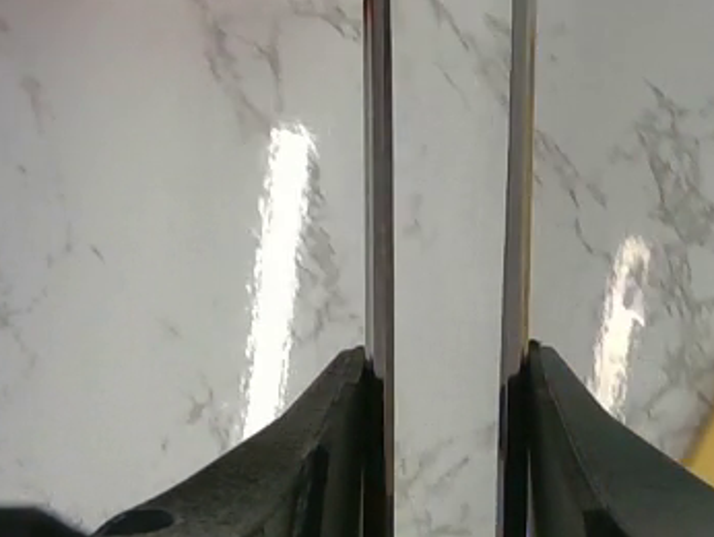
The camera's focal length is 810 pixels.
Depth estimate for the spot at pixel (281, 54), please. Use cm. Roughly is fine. 34 centimeters
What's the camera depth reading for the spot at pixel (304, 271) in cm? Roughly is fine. 36 centimeters
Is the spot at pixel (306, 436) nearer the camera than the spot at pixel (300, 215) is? Yes
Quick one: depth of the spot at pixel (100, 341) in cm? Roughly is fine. 38 centimeters
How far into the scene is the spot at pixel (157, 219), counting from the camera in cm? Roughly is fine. 36 centimeters
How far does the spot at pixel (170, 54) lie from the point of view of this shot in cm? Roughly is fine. 34 centimeters
